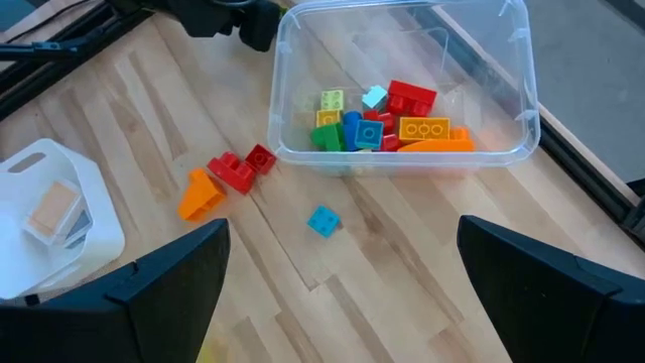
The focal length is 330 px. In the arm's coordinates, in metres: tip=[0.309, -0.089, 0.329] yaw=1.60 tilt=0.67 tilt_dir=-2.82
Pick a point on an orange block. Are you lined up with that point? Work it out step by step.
Orange block: at (205, 195)
Where the gripper would land if it went straight down: (386, 265)
Error right in the image ≈ -0.243 m
Error up in the image ≈ 0.095 m
Image right, in the arm's axes = (cos(yaw), sin(yaw)) = (cos(1.60), sin(1.60)) = (-0.029, 1.000)
Image up, in the arm's axes = (-sin(yaw), cos(yaw)) = (-1.000, -0.029)
Move = error right * image right + error up * image up = -0.243 * (-0.029, 1.000) + 0.095 * (-1.000, -0.029) = (-0.088, -0.246) m
Target = tip + move = (0.309, -0.089) + (-0.088, -0.246) = (0.221, -0.335) m
Length of the move = sqrt((-0.088)^2 + (-0.246)^2) = 0.261 m
Lined up (within 0.02 m)? 0.261 >= 0.02, so no
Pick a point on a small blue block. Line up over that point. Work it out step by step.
Small blue block: at (324, 221)
Where the gripper would land if it went straight down: (386, 265)
Error right in the image ≈ -0.077 m
Error up in the image ≈ 0.056 m
Image right, in the arm's axes = (cos(yaw), sin(yaw)) = (cos(1.60), sin(1.60)) = (-0.029, 1.000)
Image up, in the arm's axes = (-sin(yaw), cos(yaw)) = (-1.000, -0.029)
Move = error right * image right + error up * image up = -0.077 * (-0.029, 1.000) + 0.056 * (-1.000, -0.029) = (-0.054, -0.079) m
Target = tip + move = (0.309, -0.089) + (-0.054, -0.079) = (0.255, -0.168) m
Length of the move = sqrt((-0.054)^2 + (-0.079)^2) = 0.096 m
Lined up already (within 0.02 m)? 0.096 >= 0.02, so no
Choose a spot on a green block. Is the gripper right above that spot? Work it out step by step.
Green block: at (328, 137)
Where the gripper would land if it went straight down: (386, 265)
Error right in the image ≈ -0.066 m
Error up in the image ≈ 0.165 m
Image right, in the arm's axes = (cos(yaw), sin(yaw)) = (cos(1.60), sin(1.60)) = (-0.029, 1.000)
Image up, in the arm's axes = (-sin(yaw), cos(yaw)) = (-1.000, -0.029)
Move = error right * image right + error up * image up = -0.066 * (-0.029, 1.000) + 0.165 * (-1.000, -0.029) = (-0.163, -0.071) m
Target = tip + move = (0.309, -0.089) + (-0.163, -0.071) = (0.146, -0.160) m
Length of the move = sqrt((-0.163)^2 + (-0.071)^2) = 0.178 m
Lined up (within 0.02 m)? 0.178 >= 0.02, so no
